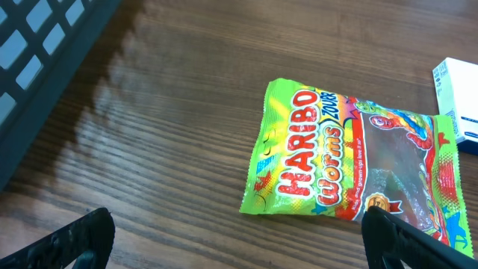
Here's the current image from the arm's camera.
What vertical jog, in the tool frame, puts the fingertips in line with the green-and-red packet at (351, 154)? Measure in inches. down 0.9 inches
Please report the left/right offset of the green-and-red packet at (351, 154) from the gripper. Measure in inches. right 3.4 inches
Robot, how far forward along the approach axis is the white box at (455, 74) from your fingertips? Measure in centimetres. 19.0 centimetres
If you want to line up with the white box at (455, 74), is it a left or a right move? right
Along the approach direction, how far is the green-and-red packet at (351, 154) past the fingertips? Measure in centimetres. 8.9 centimetres
